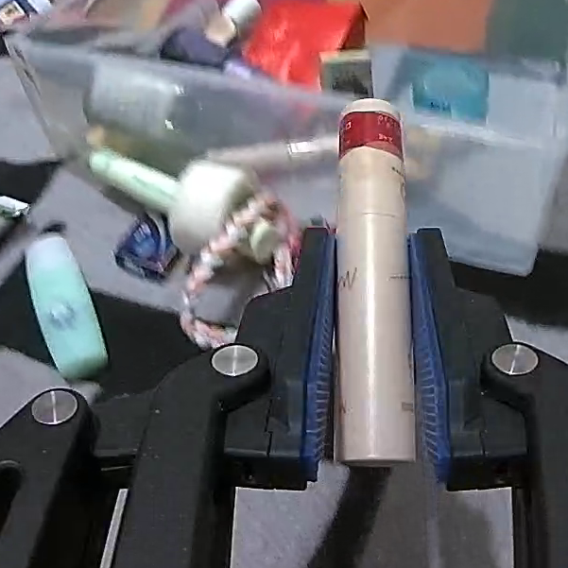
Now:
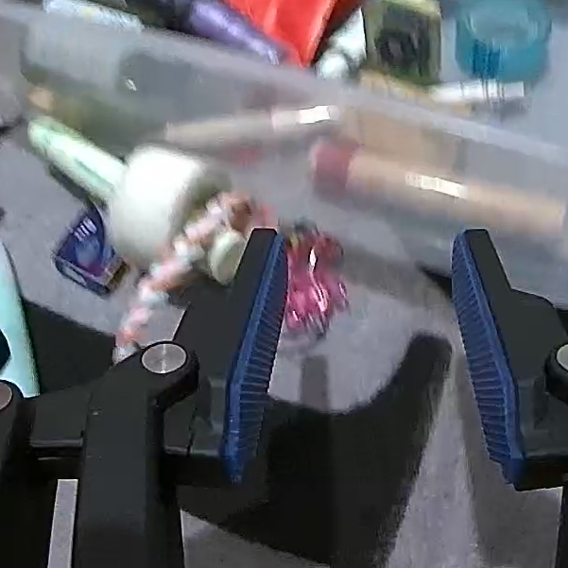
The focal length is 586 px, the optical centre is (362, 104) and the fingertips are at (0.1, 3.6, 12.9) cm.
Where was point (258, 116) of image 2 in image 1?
[279, 146]
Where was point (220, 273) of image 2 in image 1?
[259, 254]
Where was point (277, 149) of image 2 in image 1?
[293, 171]
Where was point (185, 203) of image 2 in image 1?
[231, 202]
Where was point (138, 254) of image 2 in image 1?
[195, 241]
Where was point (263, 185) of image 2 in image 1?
[285, 194]
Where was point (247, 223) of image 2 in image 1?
[277, 218]
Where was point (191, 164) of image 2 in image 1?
[235, 173]
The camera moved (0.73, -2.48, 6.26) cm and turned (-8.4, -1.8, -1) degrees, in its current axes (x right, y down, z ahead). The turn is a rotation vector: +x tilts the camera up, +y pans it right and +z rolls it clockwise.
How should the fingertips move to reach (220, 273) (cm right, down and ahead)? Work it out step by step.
Same point in image 1: (259, 254)
Lens distortion: small
With the camera's turn undone = (259, 254) rotated by (8.4, 1.8, 1) degrees = (279, 163)
Shift in y = 163 - 273 = -110 px
Pixels from centre = 163 - 104 = 59 px
Depth = (focal length * move down - pixels from centre * move ahead) / shift = (586 * (-2.48) - 59 * 6.26) / (-110) = (-1453.28 - 369.34) / (-110) = -1822.62 / (-110) = 16.6 cm
Right of the camera: about -4.2 cm
Down from the camera: about 5.0 cm
Offset = (right, down, depth) - fingertips = (-4.2, 5.0, 16.6) - (0.1, 3.6, 12.9) = (-4.3, 1.4, 3.7) cm
Between the fingers? no
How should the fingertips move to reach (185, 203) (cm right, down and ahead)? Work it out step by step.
Same point in image 1: (231, 202)
Lens distortion: small
With the camera's turn undone = (231, 202) rotated by (8.4, 1.8, 1) degrees = (251, 113)
Shift in y = 113 - 203 = -90 px
Pixels from centre = 113 - 104 = 9 px
Depth = (focal length * move down - pixels from centre * move ahead) / shift = (586 * (-2.48) - 9 * 6.26) / (-90) = (-1453.28 - 56.34) / (-90) = -1509.62 / (-90) = 16.8 cm
Right of the camera: about -5.3 cm
Down from the camera: about 3.0 cm
Offset = (right, down, depth) - fingertips = (-5.3, 3.0, 16.8) - (0.1, 3.6, 12.9) = (-5.4, -0.6, 3.9) cm
Between the fingers? no
